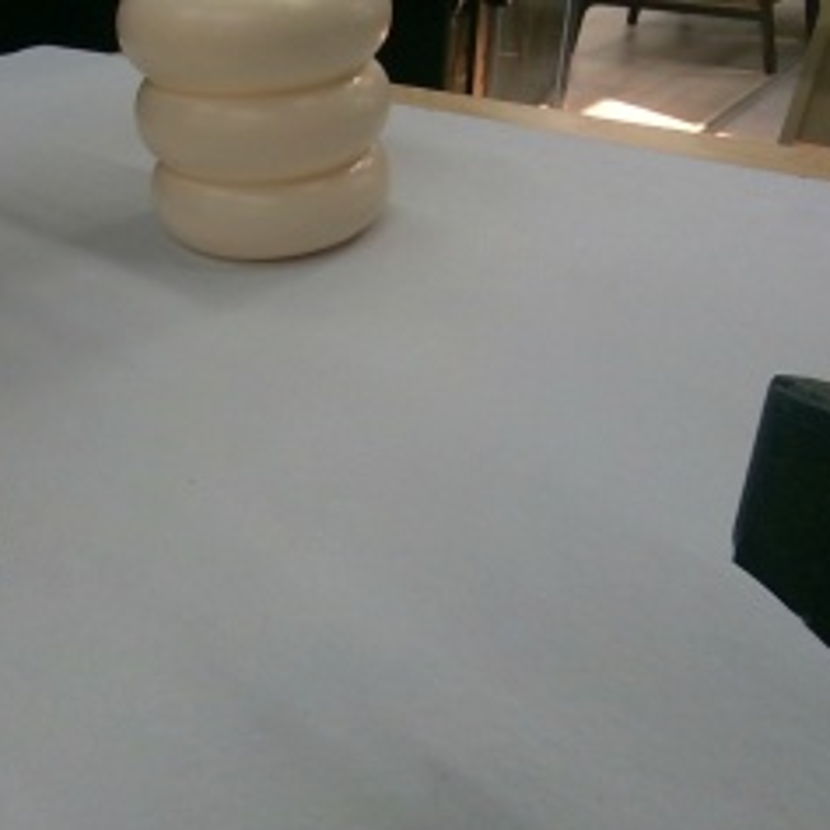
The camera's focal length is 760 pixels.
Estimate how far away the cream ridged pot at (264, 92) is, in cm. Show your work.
Physical size ≈ 9.3 cm
Edges: (141, 129), (383, 129)
Apparent size = 383 - 141 = 242 px
Depth = focal length * physical size / apparent size = 760 * 9.3 / 242 = 29.2 cm
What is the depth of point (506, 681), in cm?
15.5
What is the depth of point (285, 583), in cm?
17.9
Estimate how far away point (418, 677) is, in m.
0.157
